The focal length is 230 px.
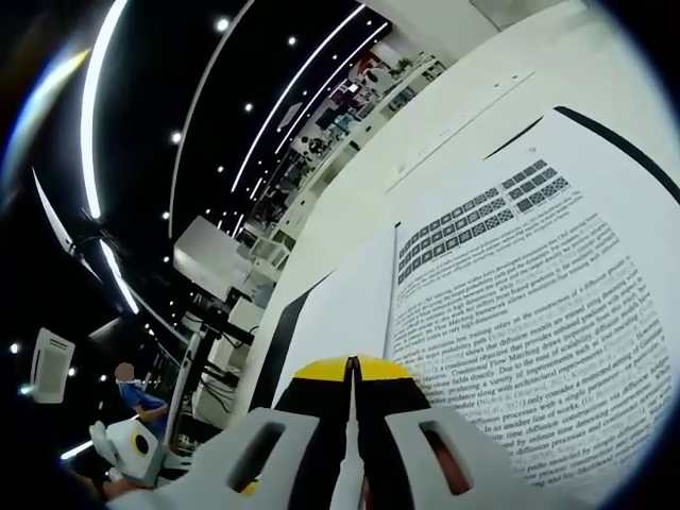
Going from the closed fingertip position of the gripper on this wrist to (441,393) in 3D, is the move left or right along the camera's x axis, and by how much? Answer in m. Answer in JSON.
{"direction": "right", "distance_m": 0.037}

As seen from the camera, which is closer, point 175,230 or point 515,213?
point 515,213

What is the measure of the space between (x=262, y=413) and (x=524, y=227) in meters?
0.137

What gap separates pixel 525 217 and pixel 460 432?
0.341ft

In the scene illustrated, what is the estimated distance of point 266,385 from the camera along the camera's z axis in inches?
10.60

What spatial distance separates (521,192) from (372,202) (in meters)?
0.247

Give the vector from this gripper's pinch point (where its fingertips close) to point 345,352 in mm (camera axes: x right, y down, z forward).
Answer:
(-6, 9, 37)

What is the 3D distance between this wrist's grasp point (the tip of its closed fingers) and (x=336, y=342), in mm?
58

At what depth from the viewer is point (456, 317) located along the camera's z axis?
0.099 meters

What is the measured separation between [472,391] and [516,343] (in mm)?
26

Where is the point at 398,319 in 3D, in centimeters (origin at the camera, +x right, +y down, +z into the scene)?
(3.2, 3.7, 13.5)

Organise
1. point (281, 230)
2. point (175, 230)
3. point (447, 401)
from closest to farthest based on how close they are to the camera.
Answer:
point (447, 401)
point (281, 230)
point (175, 230)

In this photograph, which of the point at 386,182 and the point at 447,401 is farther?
the point at 386,182

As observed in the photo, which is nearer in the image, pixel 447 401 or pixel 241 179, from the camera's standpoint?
pixel 447 401

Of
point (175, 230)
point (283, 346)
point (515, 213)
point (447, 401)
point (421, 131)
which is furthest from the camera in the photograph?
point (175, 230)

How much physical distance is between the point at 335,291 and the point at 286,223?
268.9cm

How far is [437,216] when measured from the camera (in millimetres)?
161

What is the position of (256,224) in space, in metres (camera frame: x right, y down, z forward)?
(-2.143, -0.825, 4.888)

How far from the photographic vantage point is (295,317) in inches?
12.76

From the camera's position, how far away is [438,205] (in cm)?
16.8

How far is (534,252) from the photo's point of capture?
0.077 meters

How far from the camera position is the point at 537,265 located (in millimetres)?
73

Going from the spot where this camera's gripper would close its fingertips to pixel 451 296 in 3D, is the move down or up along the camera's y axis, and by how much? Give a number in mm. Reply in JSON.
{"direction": "up", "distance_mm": 42}

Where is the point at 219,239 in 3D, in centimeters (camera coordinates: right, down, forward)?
(-267.6, -42.6, 410.0)

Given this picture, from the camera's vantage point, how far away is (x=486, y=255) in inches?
4.04

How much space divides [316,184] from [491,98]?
8.734 ft

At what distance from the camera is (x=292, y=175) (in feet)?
16.147
